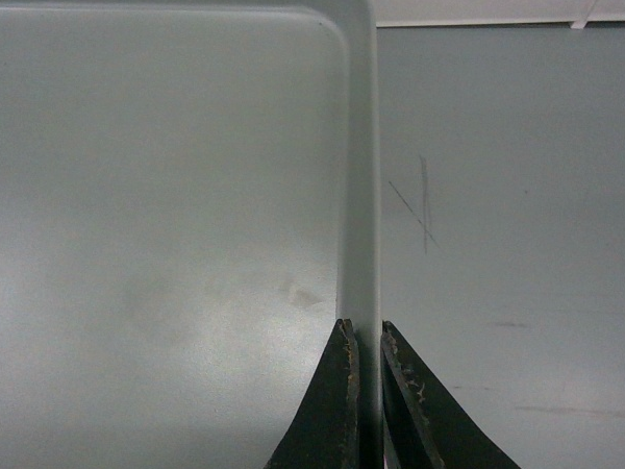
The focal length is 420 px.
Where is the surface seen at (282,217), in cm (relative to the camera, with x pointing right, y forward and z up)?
(-0.8, 12.0, 0.5)

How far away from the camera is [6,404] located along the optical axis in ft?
0.335

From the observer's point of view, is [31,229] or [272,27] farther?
[272,27]

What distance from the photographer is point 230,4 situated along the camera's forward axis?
156mm

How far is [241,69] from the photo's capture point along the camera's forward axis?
0.482ft

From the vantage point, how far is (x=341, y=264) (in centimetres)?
11.6

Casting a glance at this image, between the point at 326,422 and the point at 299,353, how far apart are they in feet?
0.124

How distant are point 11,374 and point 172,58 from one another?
111 mm

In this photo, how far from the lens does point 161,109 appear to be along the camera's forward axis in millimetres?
140

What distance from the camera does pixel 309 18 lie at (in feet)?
0.508

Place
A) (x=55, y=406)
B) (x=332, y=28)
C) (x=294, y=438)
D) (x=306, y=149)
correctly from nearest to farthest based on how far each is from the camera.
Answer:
(x=294, y=438), (x=55, y=406), (x=306, y=149), (x=332, y=28)

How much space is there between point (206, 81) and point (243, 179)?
43mm

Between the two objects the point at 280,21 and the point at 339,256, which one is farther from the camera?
the point at 280,21

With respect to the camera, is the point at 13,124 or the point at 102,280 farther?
the point at 13,124

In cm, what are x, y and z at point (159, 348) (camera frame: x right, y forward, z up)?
(-3.9, 10.6, -2.9)

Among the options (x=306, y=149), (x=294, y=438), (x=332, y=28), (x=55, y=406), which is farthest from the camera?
(x=332, y=28)

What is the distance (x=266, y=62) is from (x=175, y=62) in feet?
0.106

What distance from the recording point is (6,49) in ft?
0.506

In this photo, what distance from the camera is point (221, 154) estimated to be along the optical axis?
5.18 inches

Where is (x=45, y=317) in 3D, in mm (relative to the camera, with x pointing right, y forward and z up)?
(-70, 110, -22)

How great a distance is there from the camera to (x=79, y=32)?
15.6 centimetres

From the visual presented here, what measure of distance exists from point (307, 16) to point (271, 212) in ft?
0.271

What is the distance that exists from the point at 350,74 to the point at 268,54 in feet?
0.101
